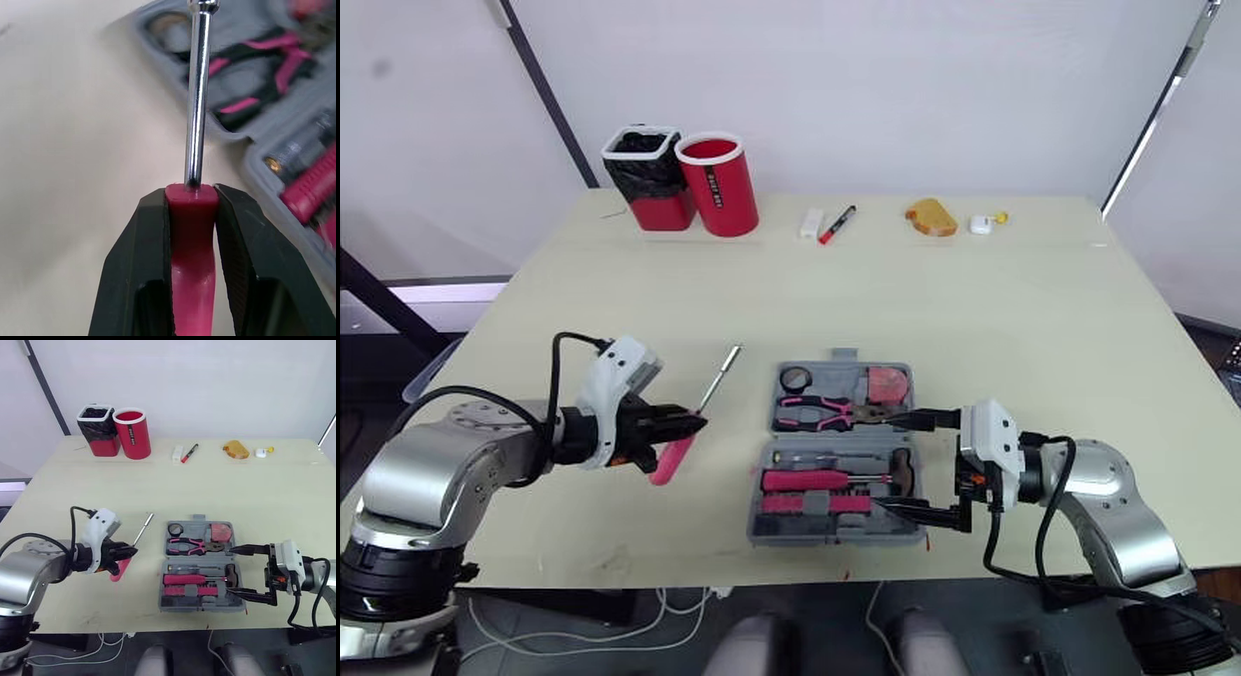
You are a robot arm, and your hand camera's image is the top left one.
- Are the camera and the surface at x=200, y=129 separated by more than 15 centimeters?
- no
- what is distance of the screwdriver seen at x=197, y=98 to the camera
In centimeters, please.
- 8.8 centimeters
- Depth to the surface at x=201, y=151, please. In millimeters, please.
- 93 millimeters
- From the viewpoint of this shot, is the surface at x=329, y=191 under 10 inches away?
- yes
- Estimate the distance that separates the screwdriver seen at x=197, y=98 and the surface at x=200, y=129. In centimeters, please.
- 1.0 centimeters
